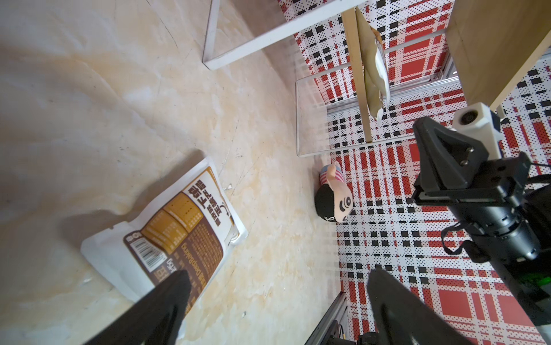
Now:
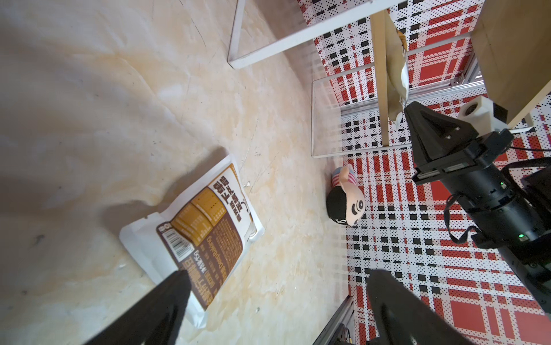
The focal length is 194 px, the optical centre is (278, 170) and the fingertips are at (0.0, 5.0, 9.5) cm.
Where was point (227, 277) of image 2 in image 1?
[207, 283]
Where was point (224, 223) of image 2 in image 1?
[201, 228]
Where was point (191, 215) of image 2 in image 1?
[164, 223]
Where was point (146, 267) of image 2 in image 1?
[114, 280]
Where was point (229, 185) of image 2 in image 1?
[206, 189]
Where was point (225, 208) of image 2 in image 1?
[202, 213]
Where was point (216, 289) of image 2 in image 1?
[194, 297]
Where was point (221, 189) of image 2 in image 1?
[198, 193]
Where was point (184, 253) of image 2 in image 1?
[155, 262]
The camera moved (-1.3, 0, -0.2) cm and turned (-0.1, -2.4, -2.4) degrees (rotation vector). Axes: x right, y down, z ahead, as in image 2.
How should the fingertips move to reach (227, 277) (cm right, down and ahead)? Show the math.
In image 1: (207, 283)
Lens distortion: small
Corrected for the turn = (207, 283) rotated by (0.1, 2.4, 2.4) degrees = (212, 278)
Disparity in x = 212 - 227 = -15 px
Pixels from centre = 212 - 278 = -66 px
Depth = (focal length · move right - pixels from centre · move ahead) / disparity = (194 · (-1.3) - (-66) · (-0.2)) / (-15) = (-252.2 - 13.2) / (-15) = -265.4 / (-15) = 17.7 cm
Right of the camera ≈ -4.7 cm
Down from the camera ≈ 9.2 cm
Offset = (right, down, depth) - fingertips = (-4.7, 9.2, 17.7) - (0.0, 5.0, 9.5) = (-4.7, 4.2, 8.2) cm
Would the fingertips close on that exact spot? no
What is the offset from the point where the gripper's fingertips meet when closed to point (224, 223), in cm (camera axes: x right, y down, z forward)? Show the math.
In image 1: (201, 228)
Lens distortion: small
Corrected for the turn = (201, 228) rotated by (0.1, 2.4, 2.4) degrees = (208, 224)
Disparity in x = 208 - 224 = -16 px
Pixels from centre = 208 - 278 = -70 px
Depth = (focal length · move right - pixels from centre · move ahead) / disparity = (194 · (-1.3) - (-70) · (-0.2)) / (-16) = (-252.2 - 14) / (-16) = -266.2 / (-16) = 16.6 cm
Right of the camera ≈ -4.6 cm
Down from the camera ≈ 4.3 cm
Offset = (right, down, depth) - fingertips = (-4.6, 4.3, 16.6) - (0.0, 5.0, 9.5) = (-4.6, -0.7, 7.1) cm
Would the fingertips close on that exact spot? no
